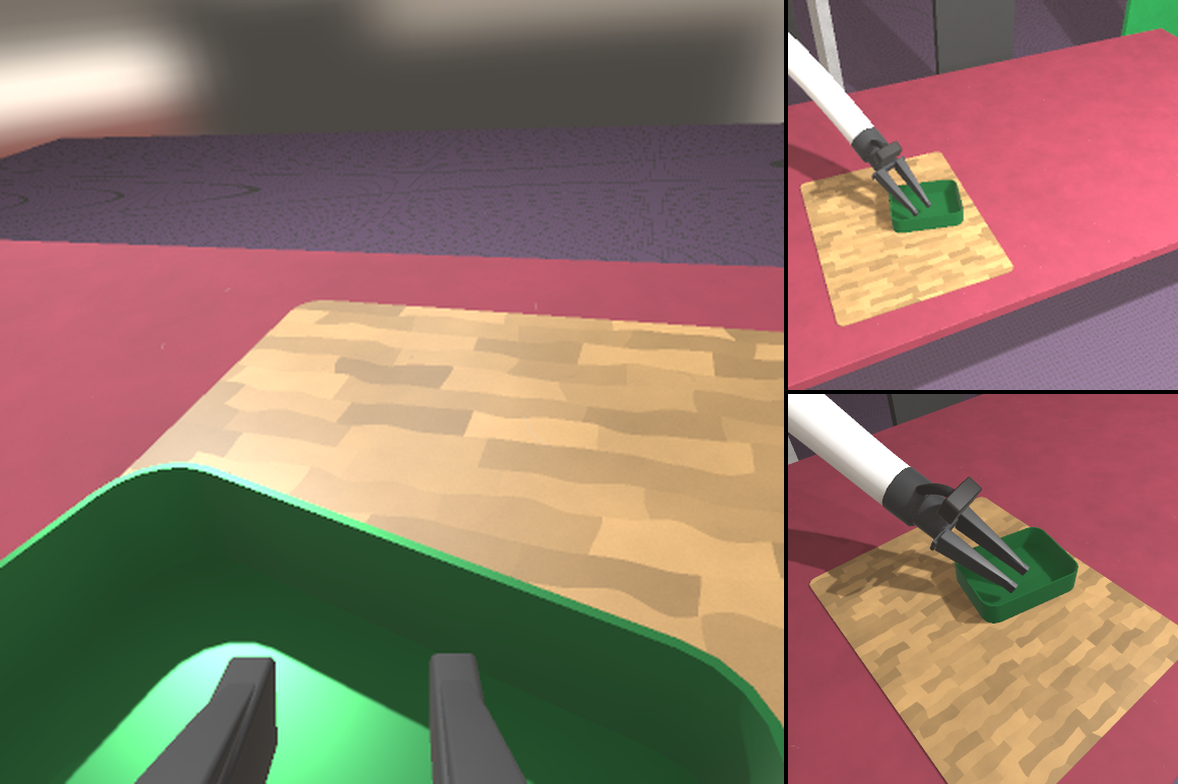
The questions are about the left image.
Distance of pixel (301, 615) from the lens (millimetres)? Close to 168 millimetres.
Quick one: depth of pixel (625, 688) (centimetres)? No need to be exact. I'd say 12 centimetres.
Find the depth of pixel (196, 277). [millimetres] 384 millimetres, roughly.
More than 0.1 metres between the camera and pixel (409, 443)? Yes
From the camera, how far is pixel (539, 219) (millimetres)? Depth: 2810 millimetres.
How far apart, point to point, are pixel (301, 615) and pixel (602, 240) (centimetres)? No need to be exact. About 262 centimetres, straight-line.
